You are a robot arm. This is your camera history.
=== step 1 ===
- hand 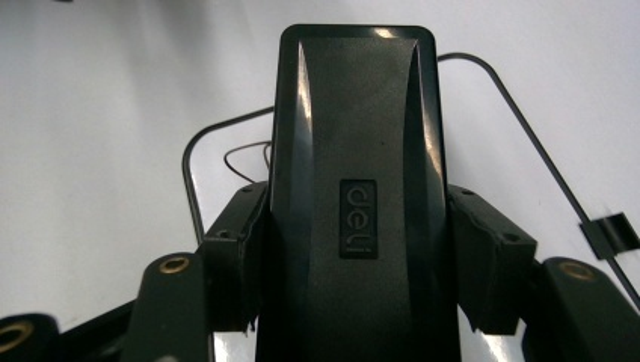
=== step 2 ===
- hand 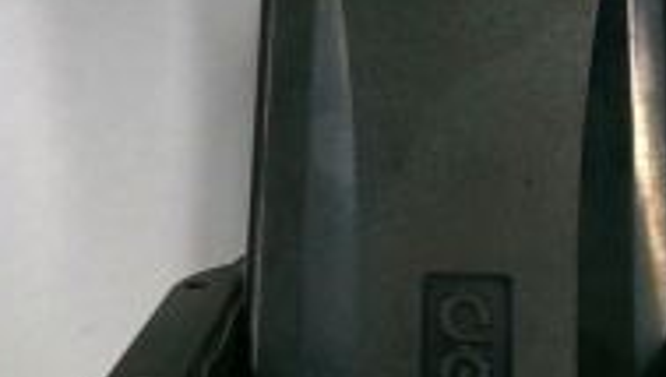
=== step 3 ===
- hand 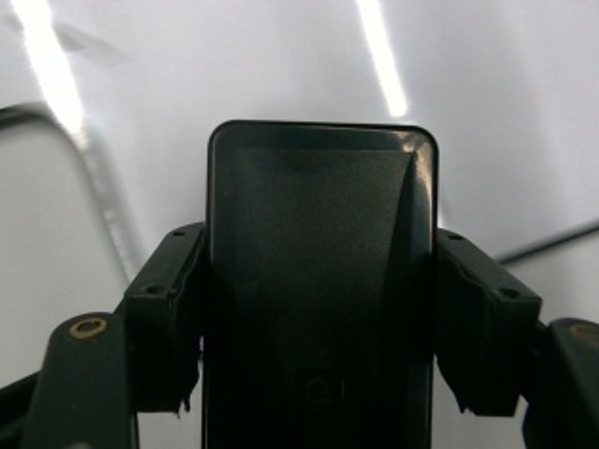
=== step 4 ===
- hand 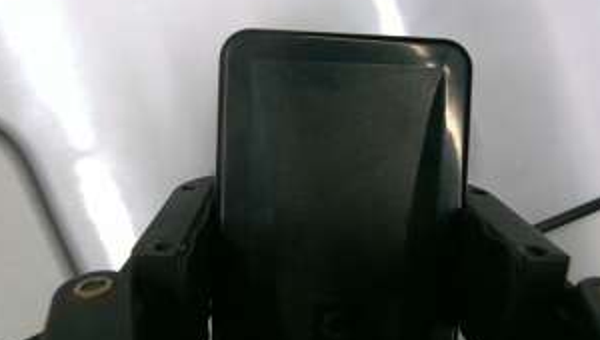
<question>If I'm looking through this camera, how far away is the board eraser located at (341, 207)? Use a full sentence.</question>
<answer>The estimated depth of the board eraser located at (341, 207) from the camera is 0.079 m.</answer>
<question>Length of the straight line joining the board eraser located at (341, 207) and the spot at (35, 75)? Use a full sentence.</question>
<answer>The direct distance between the board eraser located at (341, 207) and the spot at (35, 75) works out to 0.082 m.</answer>
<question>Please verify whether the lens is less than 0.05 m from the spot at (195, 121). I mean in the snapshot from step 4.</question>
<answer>No.</answer>
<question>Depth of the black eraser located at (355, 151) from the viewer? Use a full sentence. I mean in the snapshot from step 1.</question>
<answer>The black eraser located at (355, 151) sits 0.083 m from the camera.</answer>
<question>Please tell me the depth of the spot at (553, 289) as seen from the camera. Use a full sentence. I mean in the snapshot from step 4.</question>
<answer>The spot at (553, 289) appears at a camera distance of 0.064 m.</answer>
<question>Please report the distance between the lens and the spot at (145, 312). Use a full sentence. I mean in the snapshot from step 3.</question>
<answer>Looking through the camera, the spot at (145, 312) is about 0.060 m away.</answer>
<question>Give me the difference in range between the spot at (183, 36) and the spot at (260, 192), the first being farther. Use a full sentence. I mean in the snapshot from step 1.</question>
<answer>The depth offset of the spot at (183, 36) relative to the spot at (260, 192) is 0.096 m.</answer>
